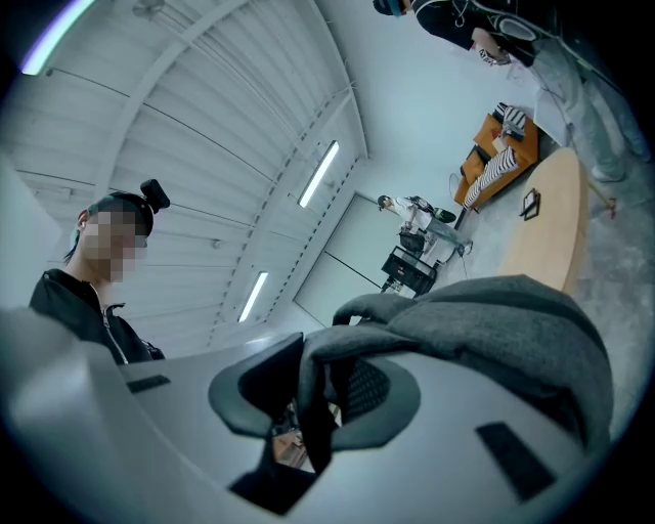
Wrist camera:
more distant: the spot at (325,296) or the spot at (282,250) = spot at (325,296)
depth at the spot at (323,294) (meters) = 3.95
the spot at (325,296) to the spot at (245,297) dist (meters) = 1.98
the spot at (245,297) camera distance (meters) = 2.81
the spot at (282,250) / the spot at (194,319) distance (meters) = 2.05
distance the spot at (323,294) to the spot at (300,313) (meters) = 0.85
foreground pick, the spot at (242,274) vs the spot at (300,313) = spot at (242,274)
